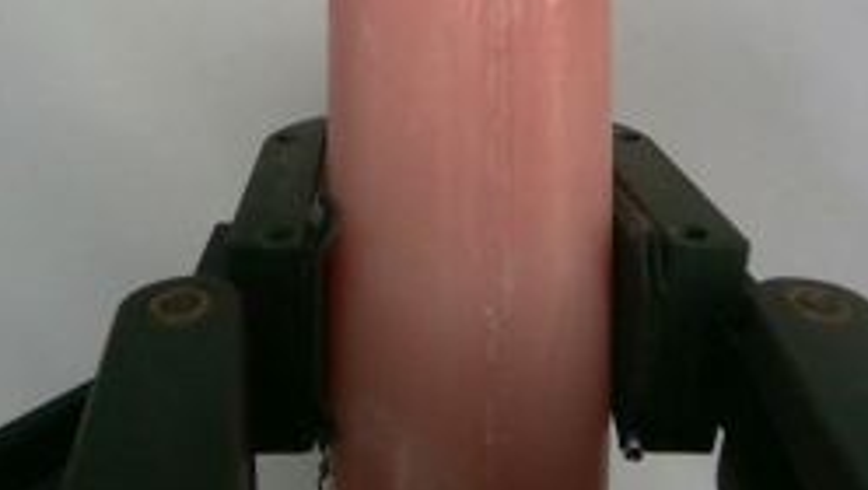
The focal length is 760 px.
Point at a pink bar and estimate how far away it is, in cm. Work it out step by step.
Pixel: (467, 110)
Endpoints: (334, 195), (610, 195)
Apparent span = 610 - 334 = 276 px
Physical span ≈ 2.8 cm
Depth = focal length · physical span / apparent span = 760 · 2.8 / 276 = 7.7 cm
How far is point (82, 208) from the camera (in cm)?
18.1
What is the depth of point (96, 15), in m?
0.189
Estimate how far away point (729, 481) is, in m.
0.072
